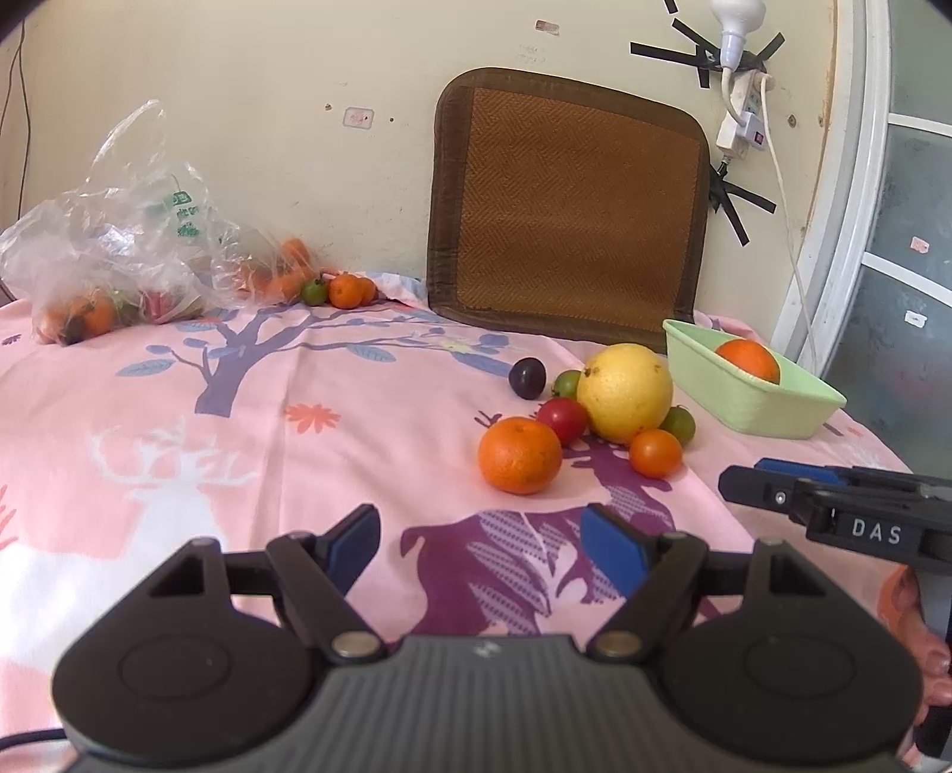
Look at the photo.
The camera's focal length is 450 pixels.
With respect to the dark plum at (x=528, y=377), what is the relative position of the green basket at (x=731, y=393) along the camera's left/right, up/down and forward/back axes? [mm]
177 to the right, 9 down, 25 forward
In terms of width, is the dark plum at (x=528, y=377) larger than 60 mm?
nope
